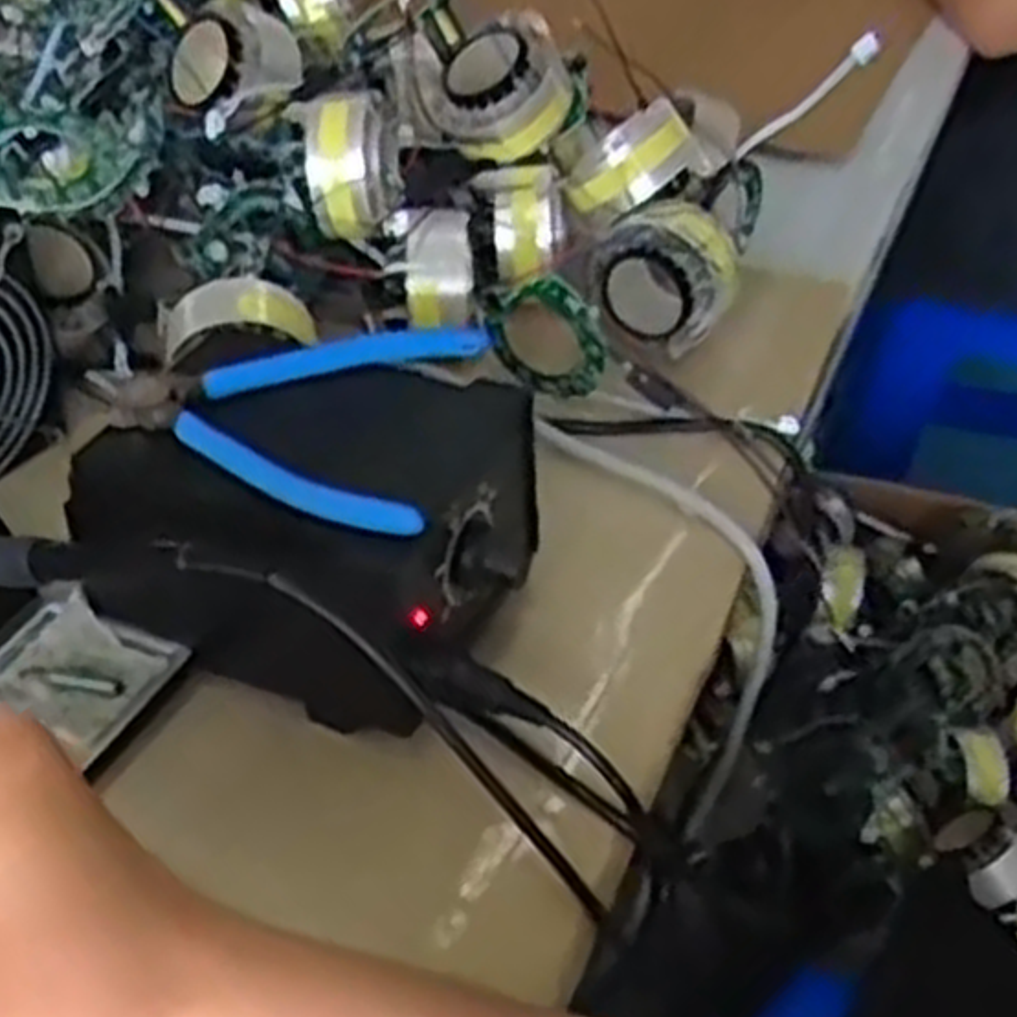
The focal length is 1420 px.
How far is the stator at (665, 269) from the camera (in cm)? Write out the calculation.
Edge pixels: (710, 211), (624, 335)
Real size parallel to the image plane ≈ 7.1 cm
Size in pixels = √((710 - 624)² + (335 - 211)²) = 151 px
Distance from the camera = focal length × real size / size in pixels = 1420 × 7.1 / 151 = 66.8 cm
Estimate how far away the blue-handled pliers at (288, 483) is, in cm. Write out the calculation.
Edge pixels: (90, 377), (467, 361)
Real size parallel to the image plane ≈ 13.3 cm
Size in pixels = √((467 - 90)² + (377 - 361)²) = 377 px
Distance from the camera = focal length × real size / size in pixels = 1420 × 13.3 / 377 = 50.1 cm
